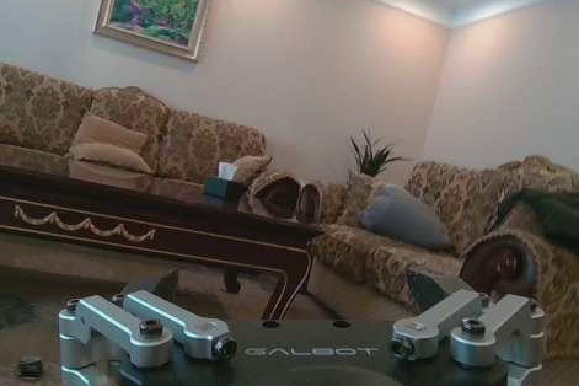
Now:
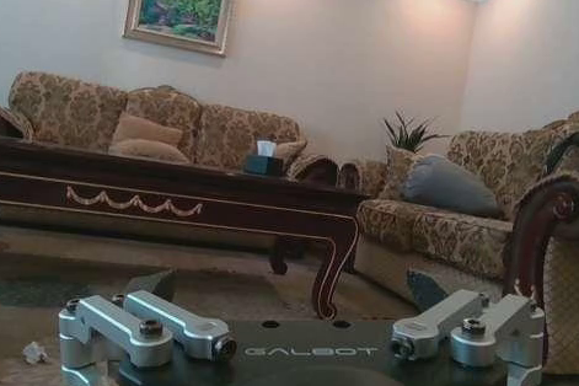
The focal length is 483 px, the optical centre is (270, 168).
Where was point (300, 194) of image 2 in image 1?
[255, 226]
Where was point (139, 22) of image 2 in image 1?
[111, 19]
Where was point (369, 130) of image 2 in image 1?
[335, 144]
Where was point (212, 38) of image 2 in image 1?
[185, 42]
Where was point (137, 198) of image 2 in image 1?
[88, 221]
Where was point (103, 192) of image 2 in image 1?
[54, 213]
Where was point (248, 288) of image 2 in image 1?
[198, 310]
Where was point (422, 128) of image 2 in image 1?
[387, 150]
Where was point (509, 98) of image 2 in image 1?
[472, 128]
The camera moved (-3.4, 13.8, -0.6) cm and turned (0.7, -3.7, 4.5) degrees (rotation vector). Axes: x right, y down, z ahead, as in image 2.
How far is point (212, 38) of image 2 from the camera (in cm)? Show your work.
Match in image 1: (185, 42)
Lens distortion: small
With the camera's turn undone = (185, 42) rotated by (-0.7, 3.7, -4.5) degrees = (208, 55)
Disparity in y = 55 − 38 = 17 px
Pixels from centre = 55 − 168 = -113 px
Depth = (focal length × move down − pixels from centre × move ahead) ÷ disparity = (483 × 13.8 − (-113) × (-0.6)) ÷ 17 = (6665.4 − 67.8) ÷ 17 = 6597.6 ÷ 17 = 388.1 cm
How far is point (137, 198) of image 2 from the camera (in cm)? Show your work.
Match in image 1: (88, 221)
Lens distortion: small
With the camera's turn undone = (88, 221) rotated by (-0.7, 3.7, -4.5) degrees = (127, 238)
Disparity in y = 238 − 198 = 40 px
Pixels from centre = 238 − 168 = 70 px
Depth = (focal length × move down − pixels from centre × move ahead) ÷ disparity = (483 × 13.8 − 70 × (-0.6)) ÷ 40 = (6665.4 − (-42)) ÷ 40 = 6707.4 ÷ 40 = 167.7 cm
